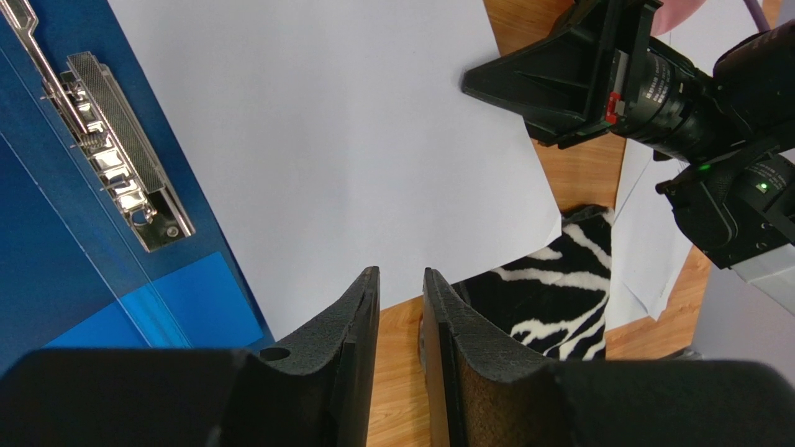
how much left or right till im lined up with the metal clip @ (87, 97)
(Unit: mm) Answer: Left: 161 mm.
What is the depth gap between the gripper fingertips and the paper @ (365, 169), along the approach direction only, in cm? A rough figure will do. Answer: 14 cm.
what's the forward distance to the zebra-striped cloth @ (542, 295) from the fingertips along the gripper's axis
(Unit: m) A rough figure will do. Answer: 0.11 m.
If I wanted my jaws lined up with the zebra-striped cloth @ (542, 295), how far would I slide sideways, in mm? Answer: Right: 128 mm.
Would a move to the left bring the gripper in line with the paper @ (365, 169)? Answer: Yes.
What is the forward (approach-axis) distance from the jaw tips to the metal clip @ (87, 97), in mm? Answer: 99 mm.
